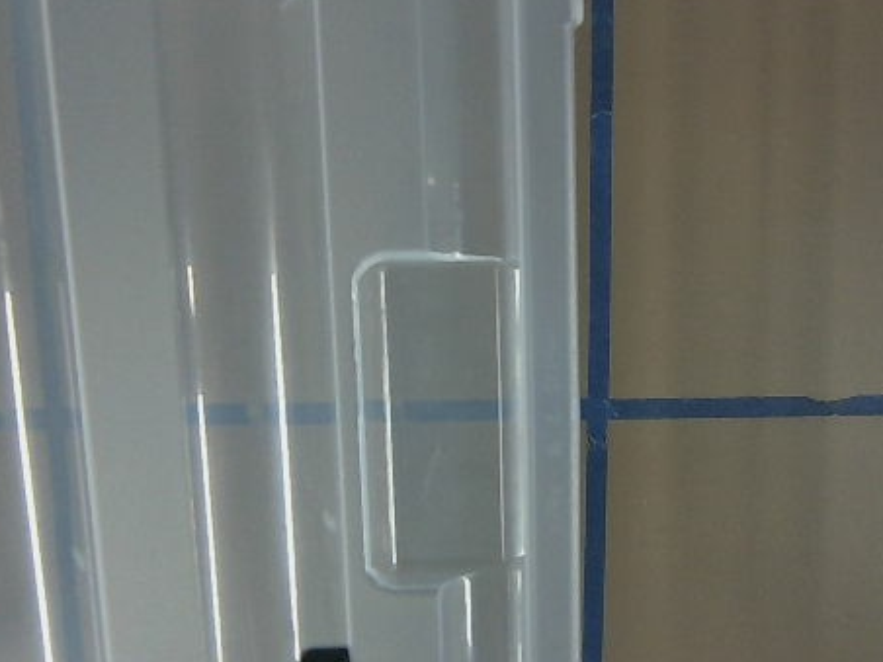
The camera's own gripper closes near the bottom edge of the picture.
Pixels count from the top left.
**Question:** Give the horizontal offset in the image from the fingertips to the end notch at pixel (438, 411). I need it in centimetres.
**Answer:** Left 6.8 centimetres.

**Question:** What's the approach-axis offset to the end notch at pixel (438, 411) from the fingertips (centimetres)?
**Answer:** 26.3 centimetres.

